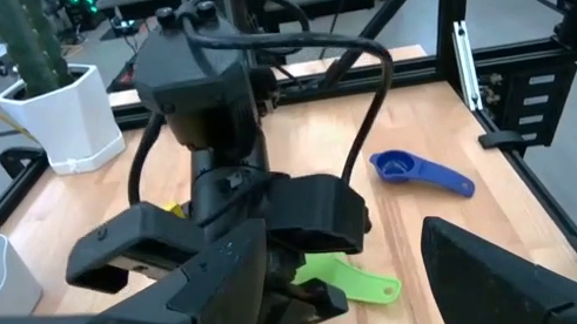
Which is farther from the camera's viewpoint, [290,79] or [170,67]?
[290,79]

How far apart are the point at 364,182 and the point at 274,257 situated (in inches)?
11.84

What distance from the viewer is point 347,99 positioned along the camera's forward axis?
26.84 inches

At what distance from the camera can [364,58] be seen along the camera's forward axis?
78.3cm

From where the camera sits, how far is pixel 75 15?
14.576ft

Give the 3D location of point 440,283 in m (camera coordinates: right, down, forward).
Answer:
(0.038, 0.030, 0.092)

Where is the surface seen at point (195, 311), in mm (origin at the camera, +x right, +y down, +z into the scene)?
(-14, 23, 58)

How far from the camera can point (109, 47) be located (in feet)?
12.505

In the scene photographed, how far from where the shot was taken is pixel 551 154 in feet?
5.243

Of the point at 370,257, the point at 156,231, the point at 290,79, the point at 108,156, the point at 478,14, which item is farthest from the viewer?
the point at 478,14

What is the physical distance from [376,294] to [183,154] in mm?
395

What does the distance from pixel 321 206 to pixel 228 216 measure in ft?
0.179

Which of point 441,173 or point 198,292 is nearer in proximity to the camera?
point 198,292

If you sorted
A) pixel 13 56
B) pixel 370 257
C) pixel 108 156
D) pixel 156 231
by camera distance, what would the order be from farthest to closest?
pixel 108 156 > pixel 13 56 > pixel 370 257 > pixel 156 231

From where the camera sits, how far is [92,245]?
0.163m

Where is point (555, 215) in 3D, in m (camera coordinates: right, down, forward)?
(0.296, 0.059, 0.401)

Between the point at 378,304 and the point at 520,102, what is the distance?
53.6 centimetres

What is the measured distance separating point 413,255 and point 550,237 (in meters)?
0.145

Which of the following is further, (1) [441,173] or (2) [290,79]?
(2) [290,79]

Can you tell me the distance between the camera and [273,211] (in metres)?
0.220

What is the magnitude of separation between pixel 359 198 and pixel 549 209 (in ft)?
1.038

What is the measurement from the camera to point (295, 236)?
0.711 feet

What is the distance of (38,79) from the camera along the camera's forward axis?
22.88 inches
